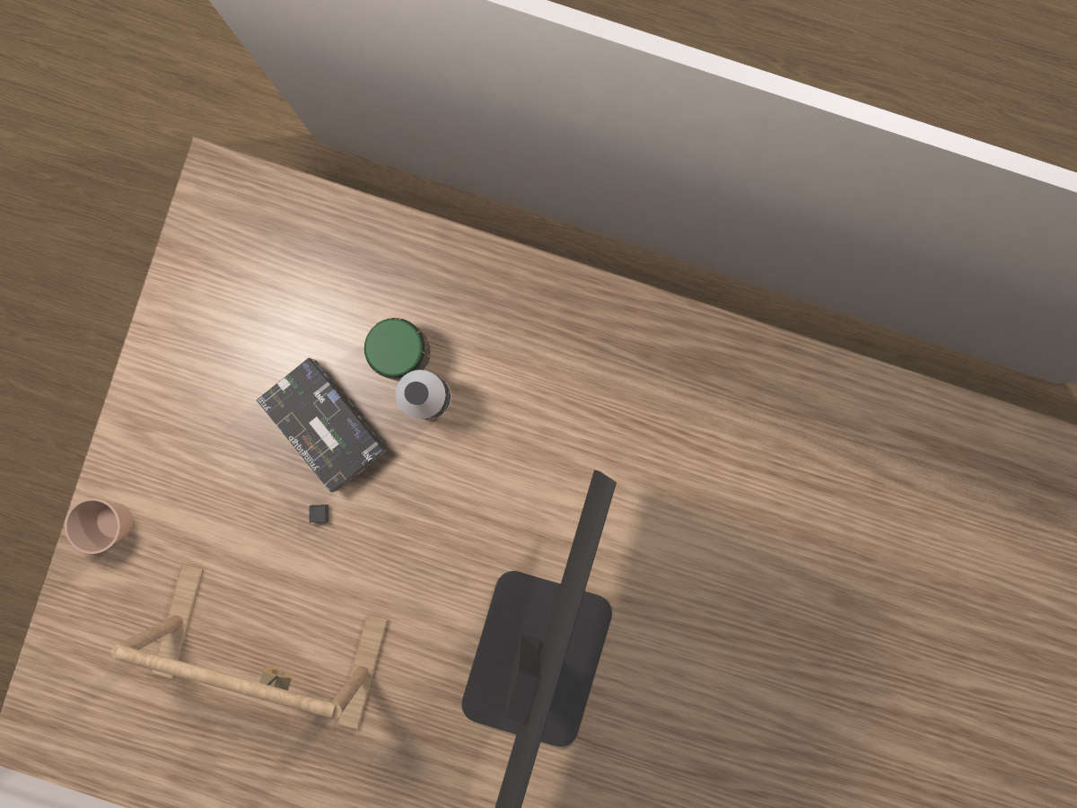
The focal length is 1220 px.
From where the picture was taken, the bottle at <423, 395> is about 1.6 metres away.
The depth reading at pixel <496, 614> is 1.7 metres.
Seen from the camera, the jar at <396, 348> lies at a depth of 1.6 metres.
